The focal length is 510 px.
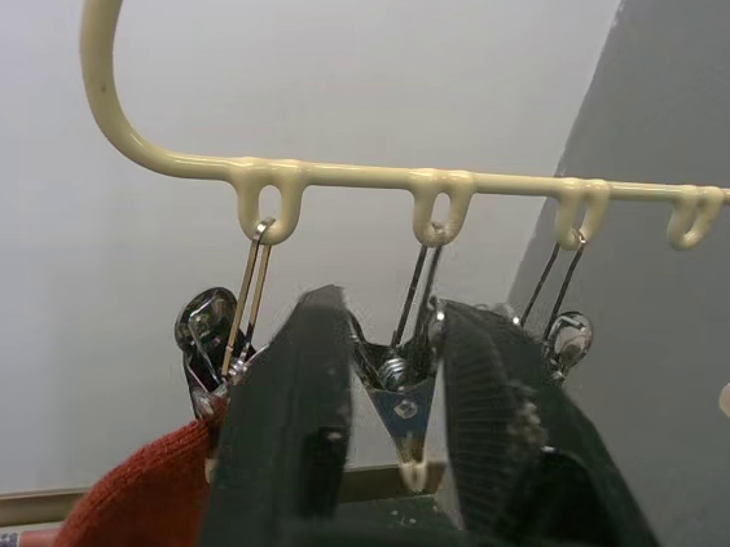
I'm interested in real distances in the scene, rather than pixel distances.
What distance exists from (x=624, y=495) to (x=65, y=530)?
13.8 cm

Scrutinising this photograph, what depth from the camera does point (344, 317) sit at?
0.290 ft

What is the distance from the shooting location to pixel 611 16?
824 millimetres

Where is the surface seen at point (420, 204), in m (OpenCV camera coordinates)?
(0.018, -0.023, 0.172)

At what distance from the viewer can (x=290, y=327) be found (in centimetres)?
8.4

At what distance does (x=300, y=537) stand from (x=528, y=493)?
0.100 feet

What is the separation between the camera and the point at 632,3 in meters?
0.764

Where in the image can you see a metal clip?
(395,398)

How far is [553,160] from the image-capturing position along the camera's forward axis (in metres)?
0.888

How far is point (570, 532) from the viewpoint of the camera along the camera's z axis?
6.4cm

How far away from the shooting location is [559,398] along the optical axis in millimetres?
72

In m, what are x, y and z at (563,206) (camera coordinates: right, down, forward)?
(0.077, -0.026, 0.198)

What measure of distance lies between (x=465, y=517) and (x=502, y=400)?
0.77 inches

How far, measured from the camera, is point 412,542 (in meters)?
0.051
